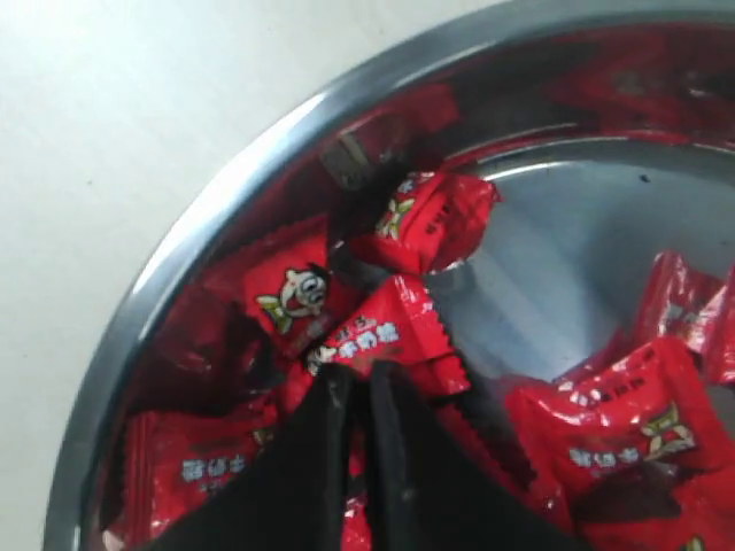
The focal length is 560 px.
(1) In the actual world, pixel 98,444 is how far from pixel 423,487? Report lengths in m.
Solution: Close to 0.067 m.
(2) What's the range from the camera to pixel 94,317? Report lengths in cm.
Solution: The depth is 14.9 cm.
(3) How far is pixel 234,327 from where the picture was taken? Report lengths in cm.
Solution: Roughly 12.3 cm.
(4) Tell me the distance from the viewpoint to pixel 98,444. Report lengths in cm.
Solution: 10.8 cm, roughly.
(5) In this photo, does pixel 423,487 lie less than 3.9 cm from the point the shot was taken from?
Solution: no
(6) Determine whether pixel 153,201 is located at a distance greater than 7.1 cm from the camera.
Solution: yes
